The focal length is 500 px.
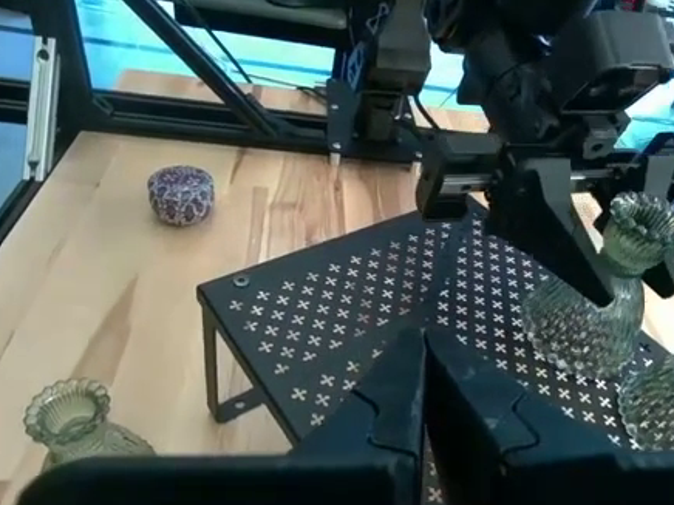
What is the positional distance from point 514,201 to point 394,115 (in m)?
0.406

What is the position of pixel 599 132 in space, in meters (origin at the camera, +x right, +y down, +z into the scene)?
(0.140, -0.064, 0.258)

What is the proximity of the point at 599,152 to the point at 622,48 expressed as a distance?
0.180 ft

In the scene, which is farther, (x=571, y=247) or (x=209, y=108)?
(x=209, y=108)

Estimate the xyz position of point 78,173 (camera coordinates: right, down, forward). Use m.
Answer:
(-0.278, -0.085, 0.568)

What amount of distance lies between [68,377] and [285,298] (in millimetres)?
209

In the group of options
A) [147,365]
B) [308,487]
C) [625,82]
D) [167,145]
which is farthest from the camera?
[167,145]

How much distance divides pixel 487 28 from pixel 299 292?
8.32 inches

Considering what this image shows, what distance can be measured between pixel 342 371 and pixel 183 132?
47.8cm

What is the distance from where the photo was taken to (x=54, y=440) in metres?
0.260

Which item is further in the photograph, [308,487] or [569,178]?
[569,178]

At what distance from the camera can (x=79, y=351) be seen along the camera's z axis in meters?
0.402

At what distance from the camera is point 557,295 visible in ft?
0.914

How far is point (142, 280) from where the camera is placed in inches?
18.24

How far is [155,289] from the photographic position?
0.457 m

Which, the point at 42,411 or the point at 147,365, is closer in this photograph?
the point at 42,411

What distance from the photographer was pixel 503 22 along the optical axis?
0.313m

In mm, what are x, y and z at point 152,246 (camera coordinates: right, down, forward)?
(-175, -6, 497)

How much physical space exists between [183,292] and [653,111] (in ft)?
11.744

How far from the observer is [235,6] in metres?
0.870

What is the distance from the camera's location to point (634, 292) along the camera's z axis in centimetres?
25.0

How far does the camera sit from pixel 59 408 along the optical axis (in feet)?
0.891

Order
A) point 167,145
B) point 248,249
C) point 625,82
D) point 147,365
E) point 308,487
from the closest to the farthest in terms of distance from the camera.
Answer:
point 308,487
point 625,82
point 147,365
point 248,249
point 167,145
